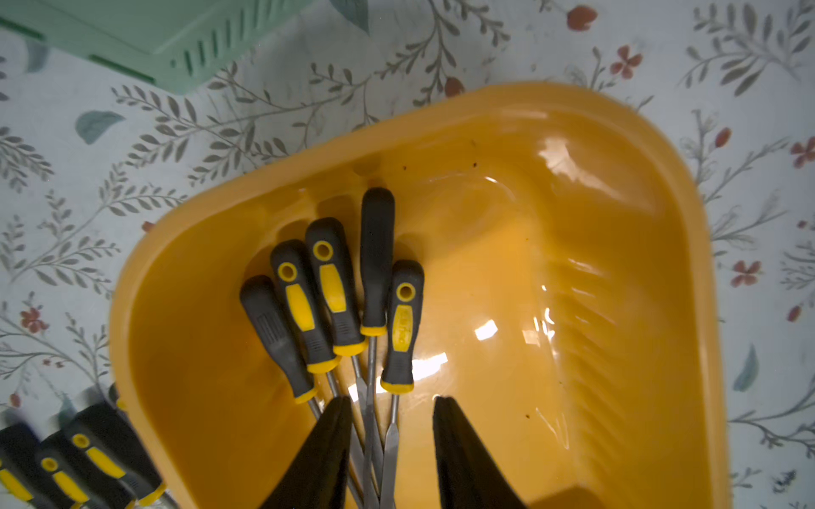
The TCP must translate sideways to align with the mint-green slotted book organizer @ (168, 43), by 0.080 m left.
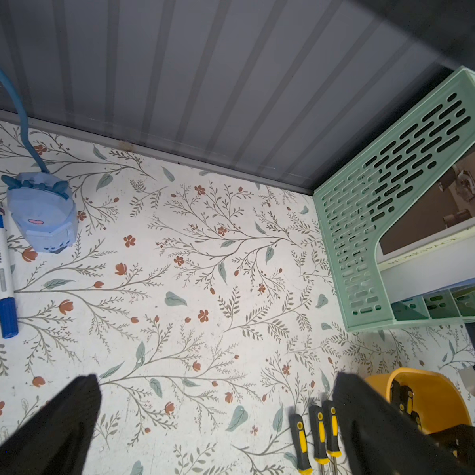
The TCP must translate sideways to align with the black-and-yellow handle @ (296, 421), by 0.109 m right.
